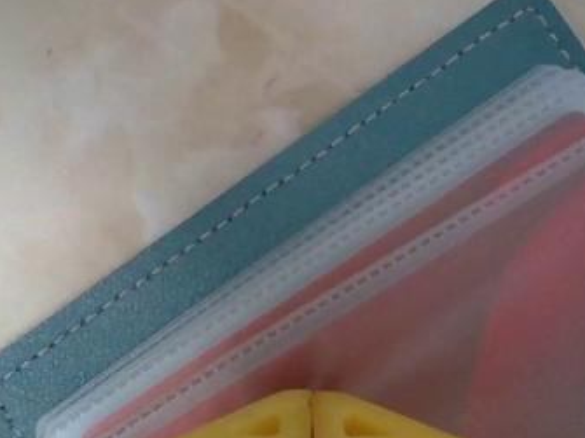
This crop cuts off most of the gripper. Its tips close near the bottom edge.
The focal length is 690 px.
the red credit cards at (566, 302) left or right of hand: right
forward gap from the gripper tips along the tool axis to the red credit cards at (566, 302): 18 millimetres
